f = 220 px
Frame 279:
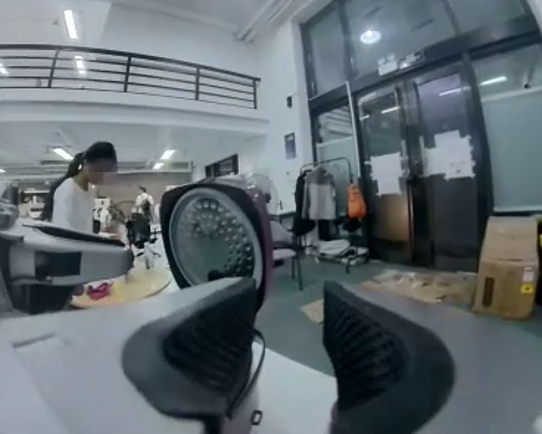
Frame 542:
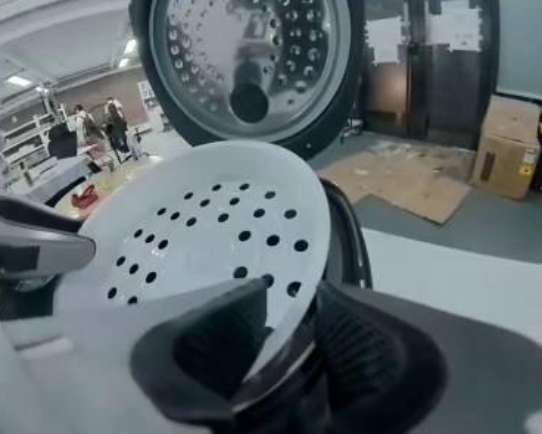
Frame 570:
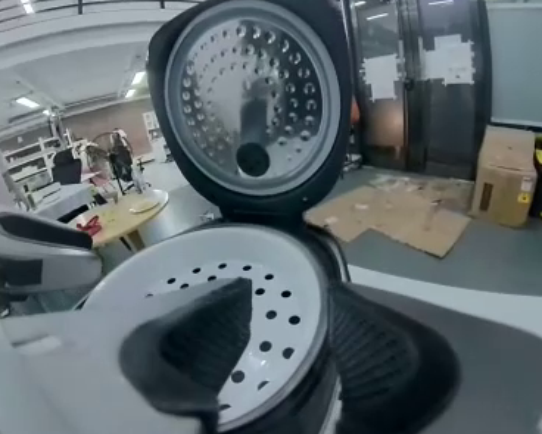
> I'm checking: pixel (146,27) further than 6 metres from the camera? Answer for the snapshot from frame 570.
nope
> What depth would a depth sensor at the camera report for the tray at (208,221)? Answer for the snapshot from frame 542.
roughly 0.17 metres
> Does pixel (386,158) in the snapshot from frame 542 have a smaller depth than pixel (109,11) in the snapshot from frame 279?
yep
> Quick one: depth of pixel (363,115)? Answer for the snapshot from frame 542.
roughly 2.76 metres
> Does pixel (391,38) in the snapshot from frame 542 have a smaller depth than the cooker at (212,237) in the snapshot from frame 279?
nope
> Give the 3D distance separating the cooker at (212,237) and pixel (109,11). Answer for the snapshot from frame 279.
roughly 4.98 metres
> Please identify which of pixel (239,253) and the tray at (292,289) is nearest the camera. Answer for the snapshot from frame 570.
the tray at (292,289)
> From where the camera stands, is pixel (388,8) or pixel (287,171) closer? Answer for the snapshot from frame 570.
pixel (287,171)
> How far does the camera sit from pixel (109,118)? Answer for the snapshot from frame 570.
roughly 5.61 metres
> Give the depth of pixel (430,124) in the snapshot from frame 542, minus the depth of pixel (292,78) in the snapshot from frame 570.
1.92 metres
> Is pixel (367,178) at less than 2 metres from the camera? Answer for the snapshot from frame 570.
nope
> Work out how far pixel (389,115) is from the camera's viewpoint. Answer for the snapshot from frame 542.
roughly 2.45 metres
